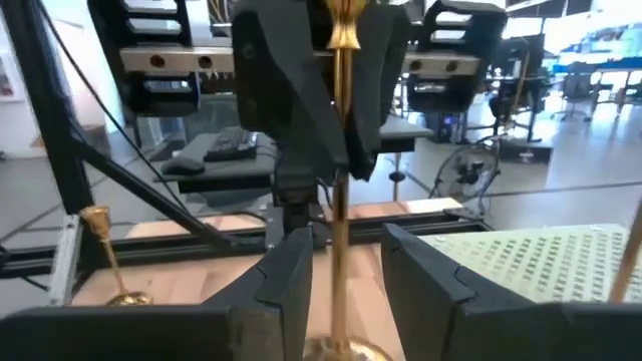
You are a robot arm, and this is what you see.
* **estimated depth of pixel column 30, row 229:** 2548 millimeters.
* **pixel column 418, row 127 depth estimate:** 980 millimeters.
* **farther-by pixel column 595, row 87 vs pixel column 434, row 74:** 4224 millimeters.
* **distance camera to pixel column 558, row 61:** 4364 millimeters.
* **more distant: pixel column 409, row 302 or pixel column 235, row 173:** Pixel column 235, row 173.
